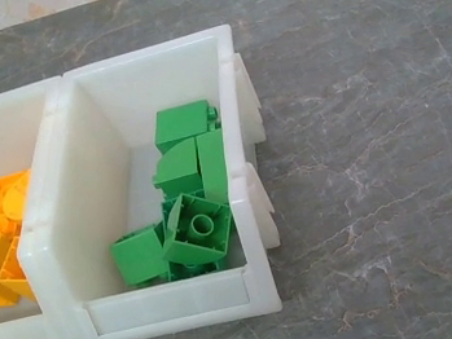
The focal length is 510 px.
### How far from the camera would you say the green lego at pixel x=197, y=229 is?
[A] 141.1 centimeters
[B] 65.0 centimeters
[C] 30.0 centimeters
[C] 30.0 centimeters

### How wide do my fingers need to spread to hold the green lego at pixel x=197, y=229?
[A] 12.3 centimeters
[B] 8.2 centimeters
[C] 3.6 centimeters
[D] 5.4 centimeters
[C] 3.6 centimeters

